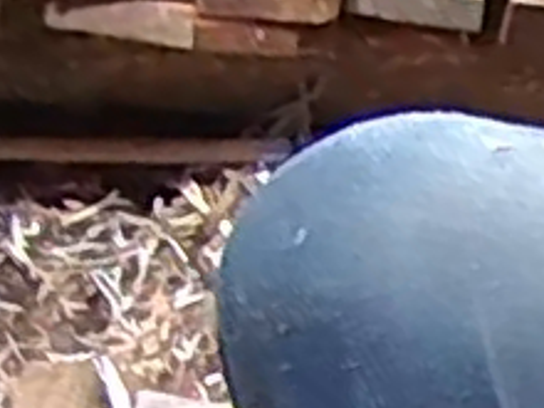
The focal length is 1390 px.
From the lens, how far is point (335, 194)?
1.280 feet

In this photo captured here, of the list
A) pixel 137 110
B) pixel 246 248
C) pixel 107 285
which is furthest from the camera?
pixel 137 110

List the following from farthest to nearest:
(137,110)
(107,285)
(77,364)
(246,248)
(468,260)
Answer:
(137,110), (107,285), (77,364), (246,248), (468,260)

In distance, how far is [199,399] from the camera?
1.13m

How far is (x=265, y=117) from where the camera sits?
139.2 cm

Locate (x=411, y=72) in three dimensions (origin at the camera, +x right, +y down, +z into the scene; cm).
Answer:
(13.1, -12.2, 130.2)

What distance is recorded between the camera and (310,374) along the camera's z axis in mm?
381

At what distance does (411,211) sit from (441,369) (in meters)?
0.04

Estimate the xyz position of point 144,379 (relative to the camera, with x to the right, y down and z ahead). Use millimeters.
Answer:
(-107, 148, 1178)

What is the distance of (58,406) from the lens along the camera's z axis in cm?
110.5

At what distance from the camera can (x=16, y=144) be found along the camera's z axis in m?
1.41

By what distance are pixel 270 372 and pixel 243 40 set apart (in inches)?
33.76

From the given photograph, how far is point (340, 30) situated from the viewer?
1229 mm

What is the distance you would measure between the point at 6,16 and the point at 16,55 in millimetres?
81

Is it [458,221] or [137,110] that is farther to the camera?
[137,110]

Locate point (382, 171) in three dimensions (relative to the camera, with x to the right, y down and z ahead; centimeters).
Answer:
(3.1, -0.9, 38.6)

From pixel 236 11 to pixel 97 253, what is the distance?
271mm

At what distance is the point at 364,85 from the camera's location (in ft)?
4.29

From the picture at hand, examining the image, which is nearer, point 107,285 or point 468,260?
point 468,260

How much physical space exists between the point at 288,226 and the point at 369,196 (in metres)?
0.03

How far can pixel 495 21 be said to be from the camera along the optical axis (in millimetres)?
1245

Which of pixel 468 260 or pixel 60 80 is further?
pixel 60 80

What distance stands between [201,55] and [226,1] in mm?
65
